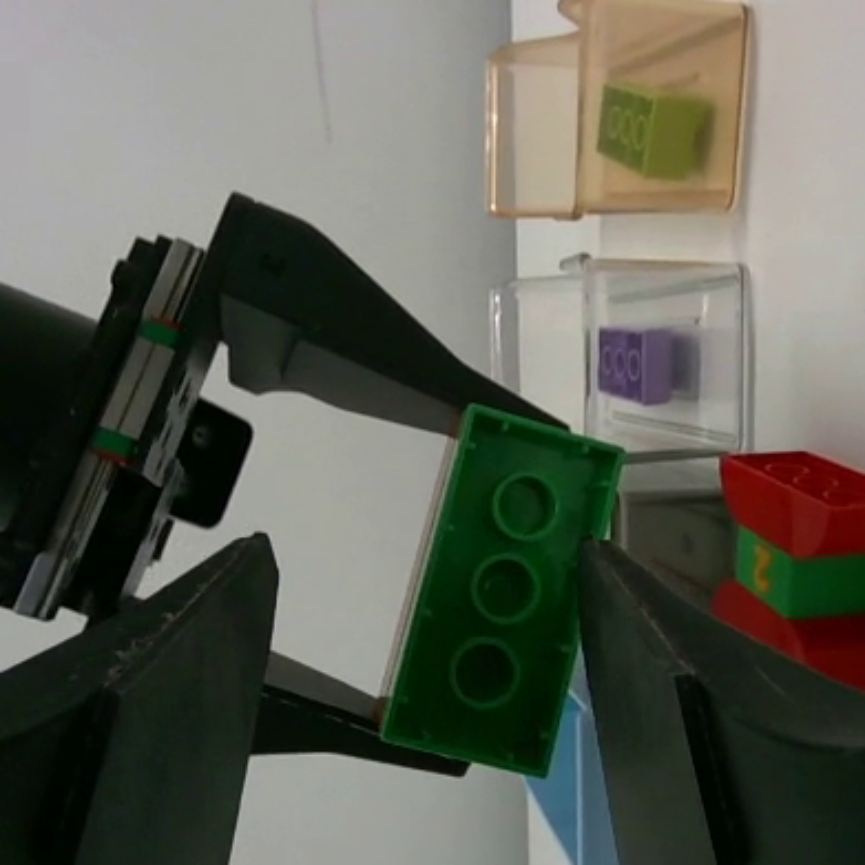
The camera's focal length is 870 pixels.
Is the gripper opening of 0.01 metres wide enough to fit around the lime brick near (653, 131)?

no

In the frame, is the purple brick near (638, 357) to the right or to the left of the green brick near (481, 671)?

right

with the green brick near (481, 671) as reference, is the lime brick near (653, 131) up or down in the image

up

